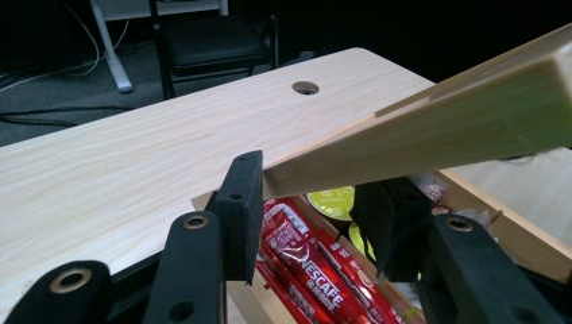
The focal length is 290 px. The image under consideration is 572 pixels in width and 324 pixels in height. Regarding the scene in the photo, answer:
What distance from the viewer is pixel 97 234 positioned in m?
0.291

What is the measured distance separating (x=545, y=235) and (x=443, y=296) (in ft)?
0.818

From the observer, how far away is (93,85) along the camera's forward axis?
161.9 centimetres

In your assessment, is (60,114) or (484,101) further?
(60,114)

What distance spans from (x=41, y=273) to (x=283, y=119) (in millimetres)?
337

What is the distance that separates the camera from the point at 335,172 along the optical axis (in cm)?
8.0

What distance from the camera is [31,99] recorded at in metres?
1.473

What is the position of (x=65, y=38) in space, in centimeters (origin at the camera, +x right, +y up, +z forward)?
(-105.2, 59.0, 138.4)

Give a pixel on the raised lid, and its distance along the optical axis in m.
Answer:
(431,132), 0.052 m

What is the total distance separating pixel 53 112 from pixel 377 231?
5.834 feet

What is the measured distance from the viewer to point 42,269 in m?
0.261

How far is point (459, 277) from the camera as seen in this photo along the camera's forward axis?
5.7 centimetres

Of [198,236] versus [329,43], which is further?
[329,43]

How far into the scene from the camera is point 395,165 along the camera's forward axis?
62mm

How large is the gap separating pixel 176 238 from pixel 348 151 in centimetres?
4.5

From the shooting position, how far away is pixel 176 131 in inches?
16.31

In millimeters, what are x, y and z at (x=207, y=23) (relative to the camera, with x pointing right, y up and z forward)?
(-342, 600, 1263)

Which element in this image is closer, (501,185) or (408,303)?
(408,303)
